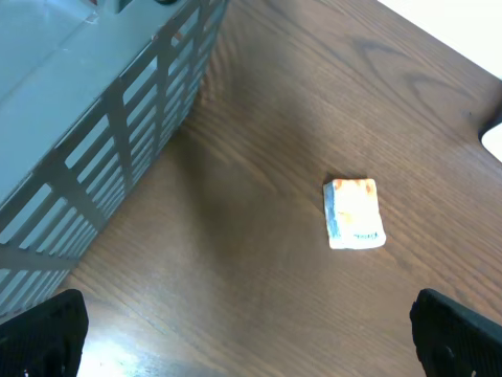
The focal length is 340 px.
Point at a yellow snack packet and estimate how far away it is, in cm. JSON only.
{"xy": [356, 234], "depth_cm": 36.1}
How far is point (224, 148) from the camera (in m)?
0.38
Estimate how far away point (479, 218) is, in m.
0.43
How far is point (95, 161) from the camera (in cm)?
17.2
